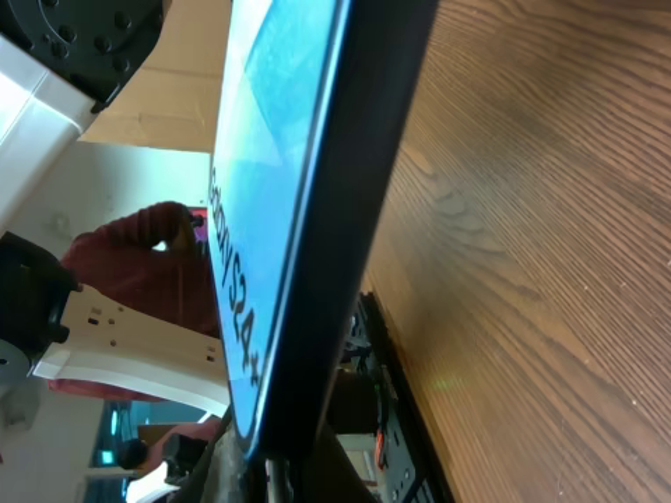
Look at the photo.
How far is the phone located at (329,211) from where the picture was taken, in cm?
4.3

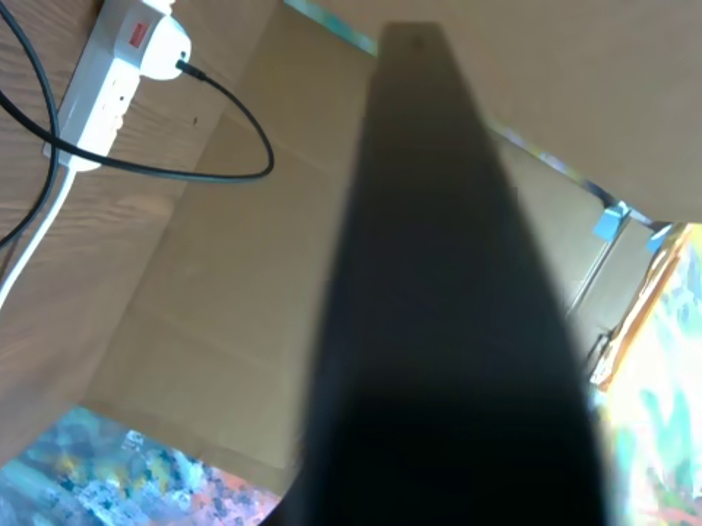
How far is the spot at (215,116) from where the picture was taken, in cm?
77.4

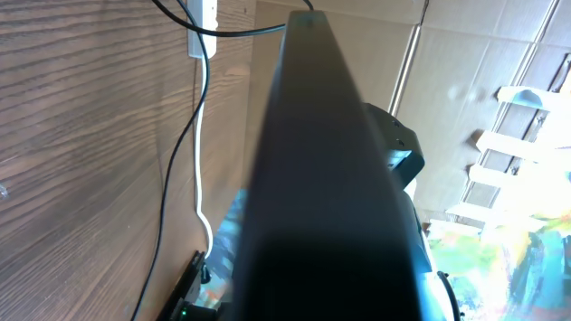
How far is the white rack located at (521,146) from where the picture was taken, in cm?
85.8

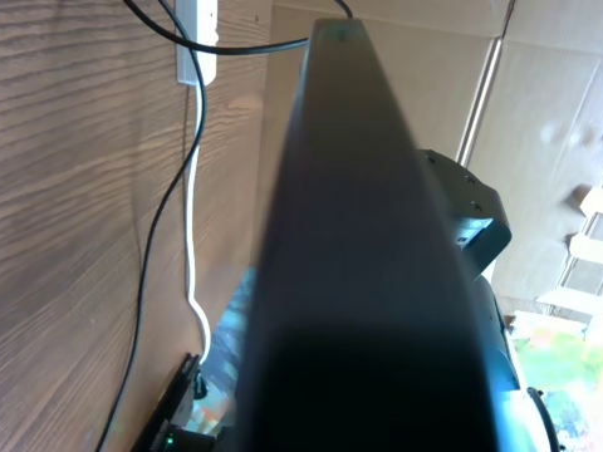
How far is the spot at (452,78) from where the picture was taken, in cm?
79.8

